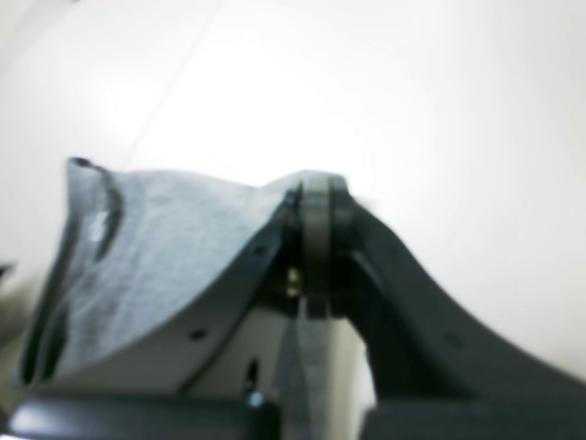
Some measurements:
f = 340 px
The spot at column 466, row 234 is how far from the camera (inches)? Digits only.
7.8
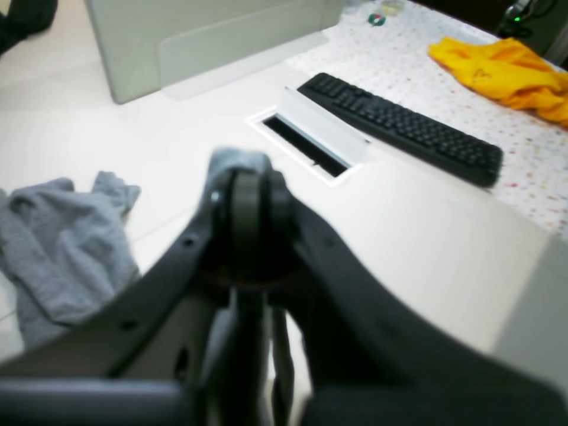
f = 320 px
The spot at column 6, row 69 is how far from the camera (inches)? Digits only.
24.6
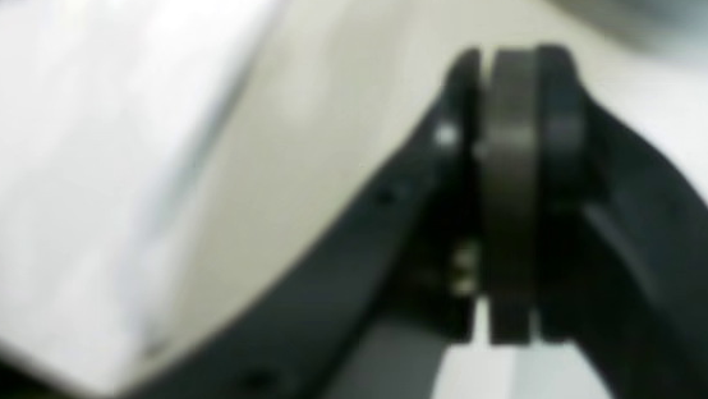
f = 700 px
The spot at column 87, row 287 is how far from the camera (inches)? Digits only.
13.4
